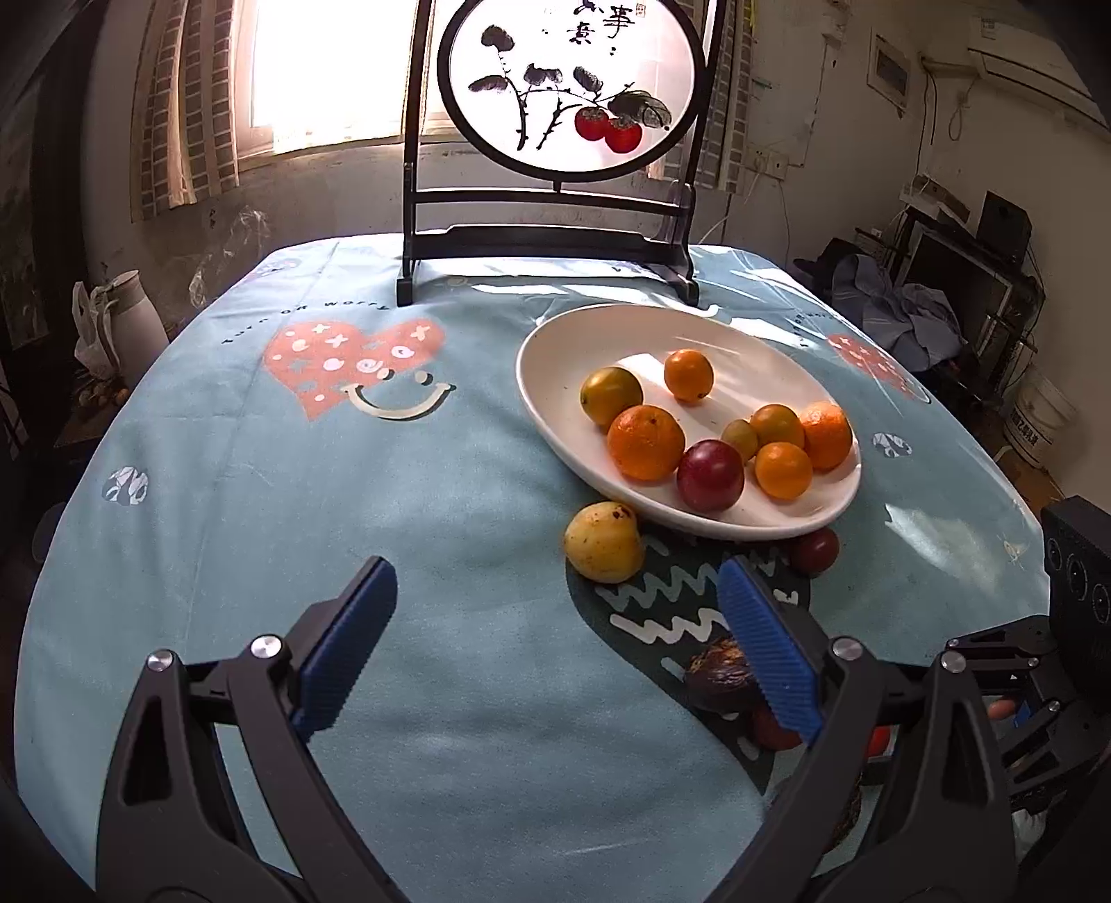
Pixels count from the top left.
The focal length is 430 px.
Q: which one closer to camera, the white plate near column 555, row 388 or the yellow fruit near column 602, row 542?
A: It's the yellow fruit.
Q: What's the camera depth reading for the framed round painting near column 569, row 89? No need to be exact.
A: The camera is 358mm from the framed round painting near column 569, row 89.
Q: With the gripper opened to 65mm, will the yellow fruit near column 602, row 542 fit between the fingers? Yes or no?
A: yes
